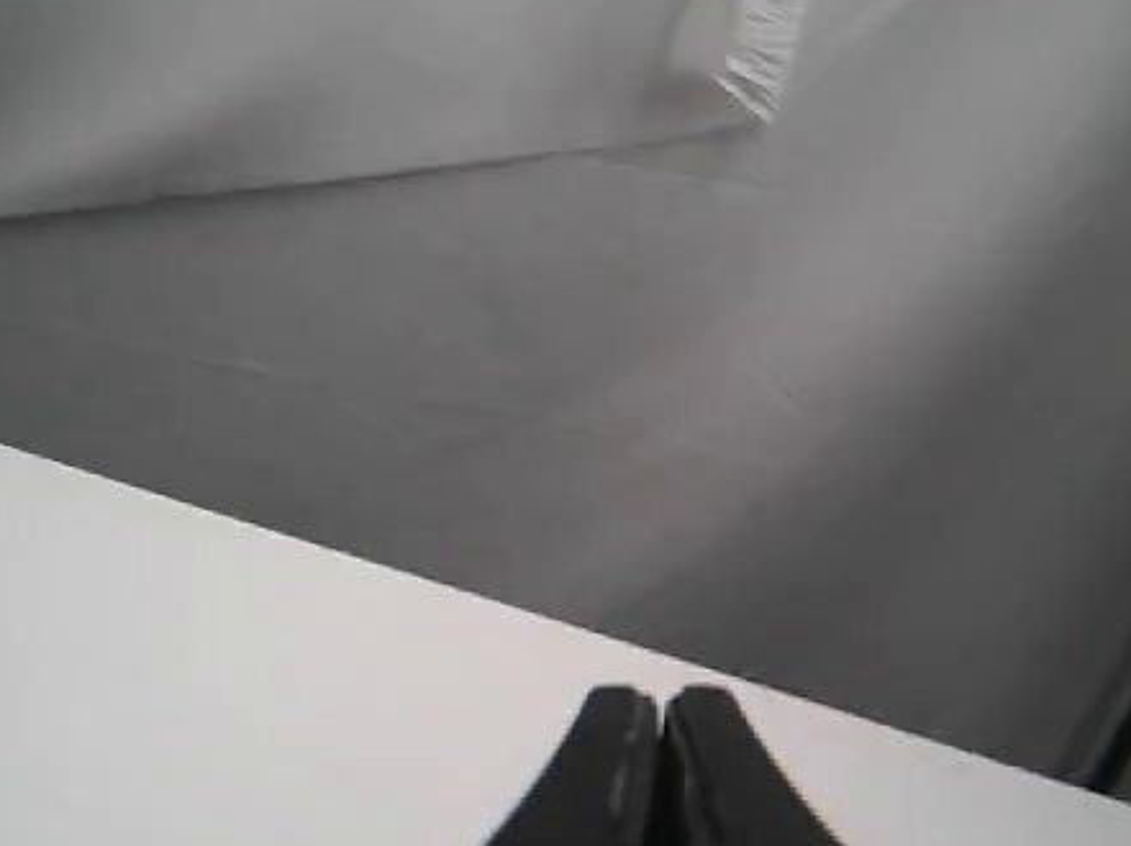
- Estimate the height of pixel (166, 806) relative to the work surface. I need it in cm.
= 0.0
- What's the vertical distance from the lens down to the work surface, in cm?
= 40.0
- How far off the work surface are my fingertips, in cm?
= 31.5
